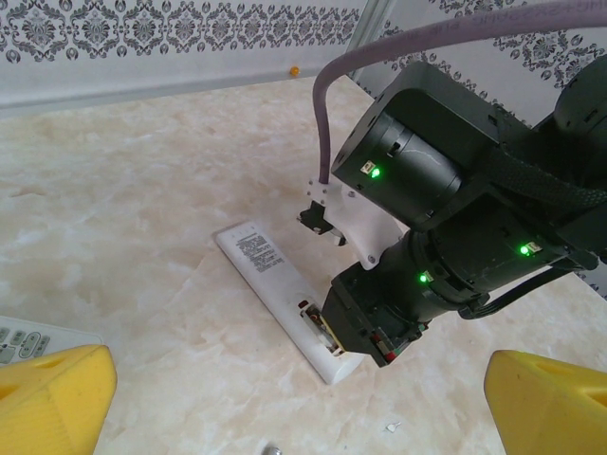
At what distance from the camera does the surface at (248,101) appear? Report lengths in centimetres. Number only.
57.5
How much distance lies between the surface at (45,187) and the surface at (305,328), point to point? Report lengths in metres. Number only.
0.289
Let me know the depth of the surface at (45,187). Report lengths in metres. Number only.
0.365
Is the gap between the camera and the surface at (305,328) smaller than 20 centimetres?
no
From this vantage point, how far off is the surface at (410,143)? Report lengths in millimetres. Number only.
173
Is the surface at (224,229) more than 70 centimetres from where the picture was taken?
no
